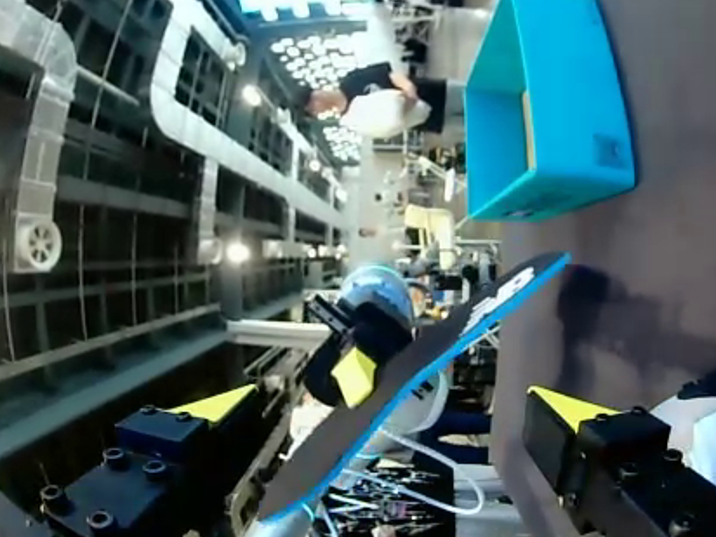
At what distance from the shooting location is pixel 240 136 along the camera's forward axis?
232.15 inches

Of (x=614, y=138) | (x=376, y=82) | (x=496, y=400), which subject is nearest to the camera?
(x=614, y=138)

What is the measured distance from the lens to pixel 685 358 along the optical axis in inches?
9.55

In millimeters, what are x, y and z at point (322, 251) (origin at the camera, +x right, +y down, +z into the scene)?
(-716, -346, 7329)

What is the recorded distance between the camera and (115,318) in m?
4.00

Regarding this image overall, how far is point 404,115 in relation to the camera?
207.4 centimetres

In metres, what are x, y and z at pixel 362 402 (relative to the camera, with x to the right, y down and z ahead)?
(0.002, 0.083, 0.218)

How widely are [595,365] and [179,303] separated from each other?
5.75 metres

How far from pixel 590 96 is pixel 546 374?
0.49 meters

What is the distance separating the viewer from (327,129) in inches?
269.74

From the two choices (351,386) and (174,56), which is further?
(174,56)

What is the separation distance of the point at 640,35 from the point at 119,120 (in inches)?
191.06

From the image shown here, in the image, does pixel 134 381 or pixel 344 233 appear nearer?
pixel 134 381

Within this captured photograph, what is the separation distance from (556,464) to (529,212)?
0.57 meters

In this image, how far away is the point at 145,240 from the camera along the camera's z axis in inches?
173.45

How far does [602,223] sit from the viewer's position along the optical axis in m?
0.42

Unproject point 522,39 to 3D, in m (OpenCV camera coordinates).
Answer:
(0.190, -0.276, 0.343)

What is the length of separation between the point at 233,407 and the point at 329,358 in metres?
0.24

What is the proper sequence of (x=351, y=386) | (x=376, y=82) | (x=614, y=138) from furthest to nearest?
(x=376, y=82), (x=614, y=138), (x=351, y=386)

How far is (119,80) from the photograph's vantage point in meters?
3.28

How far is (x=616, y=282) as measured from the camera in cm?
38.6

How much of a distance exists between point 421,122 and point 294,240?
5.41m

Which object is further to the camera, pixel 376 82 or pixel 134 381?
pixel 134 381
